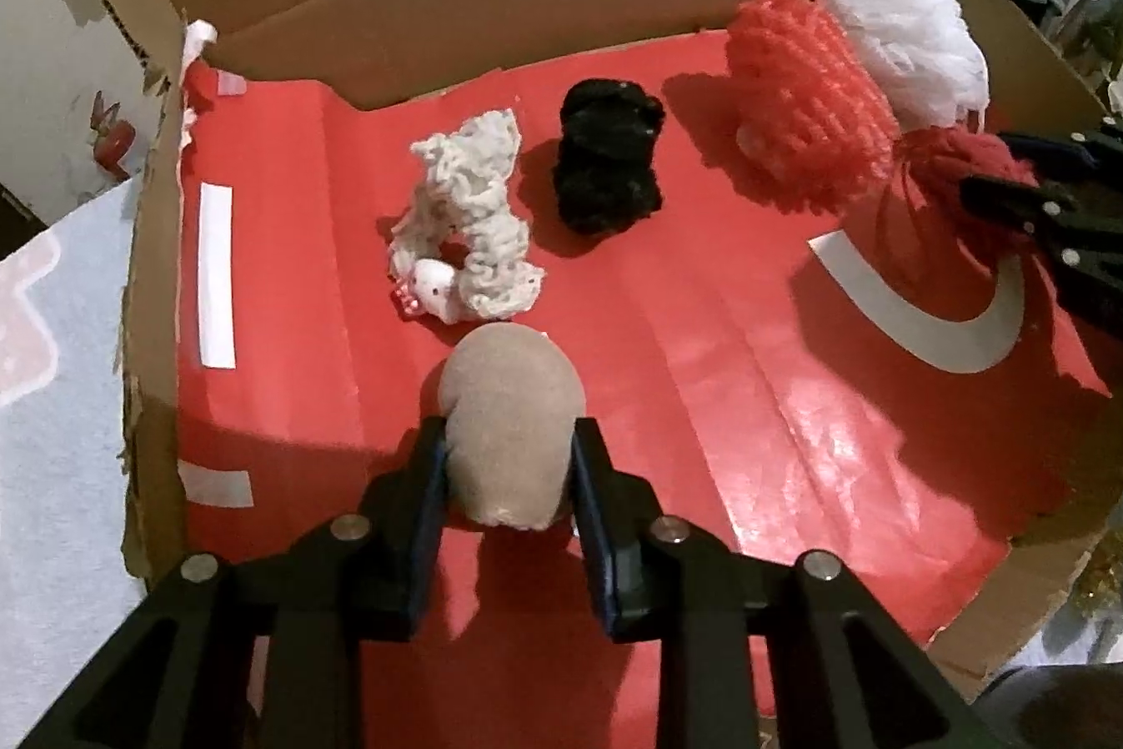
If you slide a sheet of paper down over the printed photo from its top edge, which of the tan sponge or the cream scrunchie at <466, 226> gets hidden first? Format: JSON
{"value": "the cream scrunchie"}
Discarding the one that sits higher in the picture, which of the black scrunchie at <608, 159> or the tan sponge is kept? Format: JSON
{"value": "the tan sponge"}
